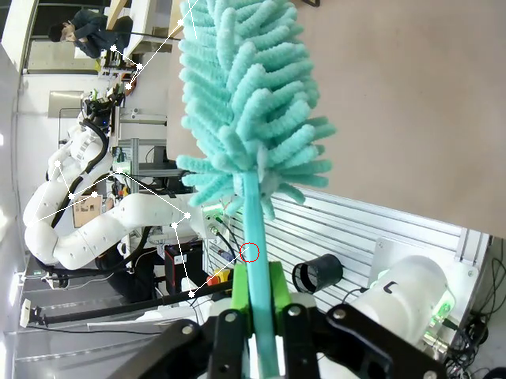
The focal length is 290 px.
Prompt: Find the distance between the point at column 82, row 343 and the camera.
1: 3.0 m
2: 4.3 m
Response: 1

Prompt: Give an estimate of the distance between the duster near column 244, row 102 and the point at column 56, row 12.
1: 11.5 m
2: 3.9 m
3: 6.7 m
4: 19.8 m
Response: 3

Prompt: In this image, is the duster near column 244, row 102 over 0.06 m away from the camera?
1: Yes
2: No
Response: 1

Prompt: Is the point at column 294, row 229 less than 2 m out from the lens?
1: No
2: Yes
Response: 2

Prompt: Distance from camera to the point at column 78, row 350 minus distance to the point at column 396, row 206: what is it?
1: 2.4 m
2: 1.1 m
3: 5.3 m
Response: 1

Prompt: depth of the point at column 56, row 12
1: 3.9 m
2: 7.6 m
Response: 1

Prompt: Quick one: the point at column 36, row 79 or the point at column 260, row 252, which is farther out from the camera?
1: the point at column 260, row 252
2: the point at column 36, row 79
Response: 2

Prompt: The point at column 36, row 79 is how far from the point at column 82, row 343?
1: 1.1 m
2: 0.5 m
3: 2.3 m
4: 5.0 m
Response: 4

